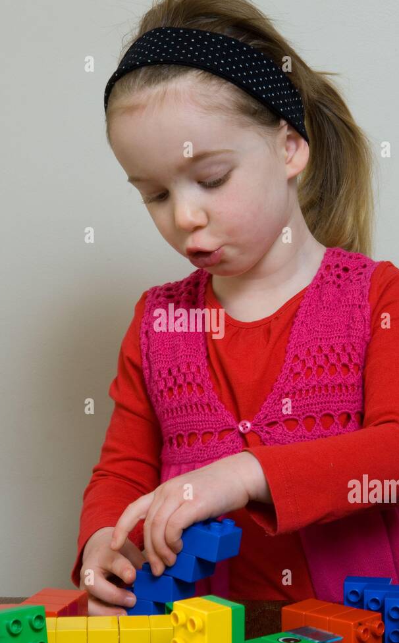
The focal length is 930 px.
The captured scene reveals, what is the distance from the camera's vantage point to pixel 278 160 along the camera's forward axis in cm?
107

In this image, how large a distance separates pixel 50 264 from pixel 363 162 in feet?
2.03

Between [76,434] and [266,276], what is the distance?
65 centimetres

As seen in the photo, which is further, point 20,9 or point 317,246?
point 20,9

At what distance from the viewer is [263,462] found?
84cm

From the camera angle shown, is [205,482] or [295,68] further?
[295,68]

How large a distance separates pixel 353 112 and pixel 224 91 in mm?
628

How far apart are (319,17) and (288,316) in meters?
0.70

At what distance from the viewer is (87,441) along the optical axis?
1652mm

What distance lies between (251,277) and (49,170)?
2.01ft

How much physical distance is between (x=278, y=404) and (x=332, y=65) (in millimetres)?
771

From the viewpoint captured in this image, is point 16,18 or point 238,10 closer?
point 238,10

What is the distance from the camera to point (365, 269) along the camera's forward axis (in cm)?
111

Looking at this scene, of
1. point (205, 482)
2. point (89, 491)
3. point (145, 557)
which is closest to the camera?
point (205, 482)

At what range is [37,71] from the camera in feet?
5.32

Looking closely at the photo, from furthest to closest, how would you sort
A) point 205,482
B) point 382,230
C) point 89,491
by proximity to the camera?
1. point 382,230
2. point 89,491
3. point 205,482

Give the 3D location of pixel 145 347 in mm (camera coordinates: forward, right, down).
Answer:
(1177, -68, 33)

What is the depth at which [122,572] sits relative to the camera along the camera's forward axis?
2.77 ft

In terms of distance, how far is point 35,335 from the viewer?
1.64m

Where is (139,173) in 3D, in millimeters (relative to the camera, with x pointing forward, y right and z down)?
(984, -63, -156)

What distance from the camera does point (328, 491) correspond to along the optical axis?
0.87 metres

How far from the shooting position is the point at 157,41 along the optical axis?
41.0 inches

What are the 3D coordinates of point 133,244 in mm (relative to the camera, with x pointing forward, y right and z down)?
(1614, -114, -133)
